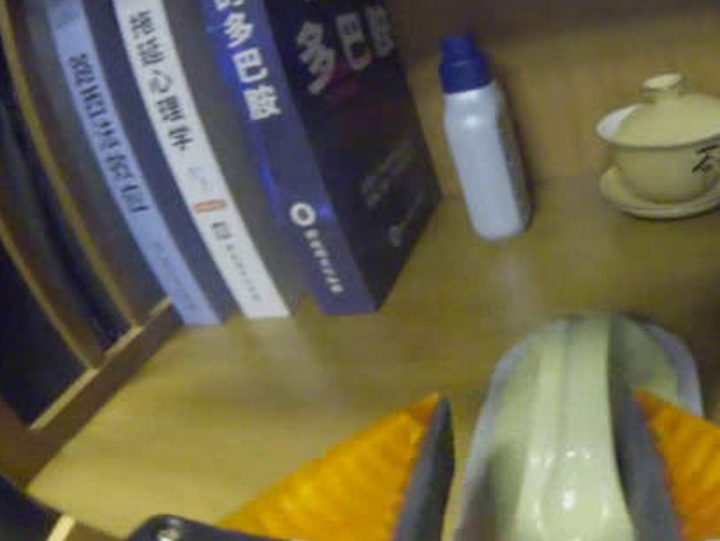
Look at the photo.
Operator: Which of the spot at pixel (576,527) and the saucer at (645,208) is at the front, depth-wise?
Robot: the spot at pixel (576,527)
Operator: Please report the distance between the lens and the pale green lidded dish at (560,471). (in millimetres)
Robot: 125 mm
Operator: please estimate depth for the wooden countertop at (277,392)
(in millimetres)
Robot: 290 mm
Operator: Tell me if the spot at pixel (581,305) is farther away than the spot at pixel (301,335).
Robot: no
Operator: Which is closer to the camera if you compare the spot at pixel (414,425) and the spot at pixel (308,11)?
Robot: the spot at pixel (414,425)
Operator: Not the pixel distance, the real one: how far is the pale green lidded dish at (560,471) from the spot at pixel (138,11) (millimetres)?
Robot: 309 mm
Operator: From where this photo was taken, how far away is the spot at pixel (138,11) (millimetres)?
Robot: 272 mm
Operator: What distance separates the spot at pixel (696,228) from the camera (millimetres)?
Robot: 284 mm
